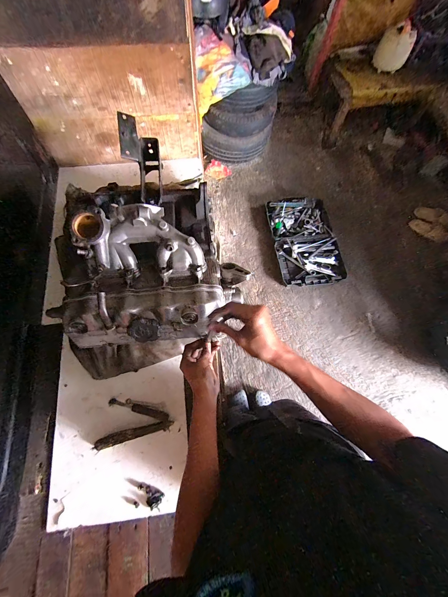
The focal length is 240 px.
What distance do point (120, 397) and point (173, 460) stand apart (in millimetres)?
223

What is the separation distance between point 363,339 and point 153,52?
1550mm

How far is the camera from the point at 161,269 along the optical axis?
497mm

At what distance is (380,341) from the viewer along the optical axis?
1.418 meters

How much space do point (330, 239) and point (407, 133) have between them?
40.65 inches

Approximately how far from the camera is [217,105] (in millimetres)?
1480

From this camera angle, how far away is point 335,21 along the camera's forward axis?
1550 mm

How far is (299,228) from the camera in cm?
159.5

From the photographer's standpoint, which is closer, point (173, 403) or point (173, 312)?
point (173, 312)

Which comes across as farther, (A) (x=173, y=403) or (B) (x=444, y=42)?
(B) (x=444, y=42)

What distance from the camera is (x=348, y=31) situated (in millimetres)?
1562

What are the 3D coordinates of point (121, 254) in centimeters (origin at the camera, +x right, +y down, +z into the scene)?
(-21.0, -9.0, 48.7)

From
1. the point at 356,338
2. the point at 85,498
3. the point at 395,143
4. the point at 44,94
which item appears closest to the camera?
the point at 85,498

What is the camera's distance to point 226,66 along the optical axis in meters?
1.258

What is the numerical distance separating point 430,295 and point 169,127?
1538 millimetres

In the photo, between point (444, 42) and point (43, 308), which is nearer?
point (43, 308)

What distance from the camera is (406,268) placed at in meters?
1.443

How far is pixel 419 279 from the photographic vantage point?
4.604ft

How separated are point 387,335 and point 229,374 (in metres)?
0.952

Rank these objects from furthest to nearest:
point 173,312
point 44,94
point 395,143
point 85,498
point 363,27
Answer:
1. point 395,143
2. point 363,27
3. point 44,94
4. point 85,498
5. point 173,312

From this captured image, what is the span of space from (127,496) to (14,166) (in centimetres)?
93.6

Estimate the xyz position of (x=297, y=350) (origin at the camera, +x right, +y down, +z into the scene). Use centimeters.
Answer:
(42.5, 30.1, 139.9)

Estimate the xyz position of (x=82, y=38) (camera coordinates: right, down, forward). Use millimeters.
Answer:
(-356, -652, 598)
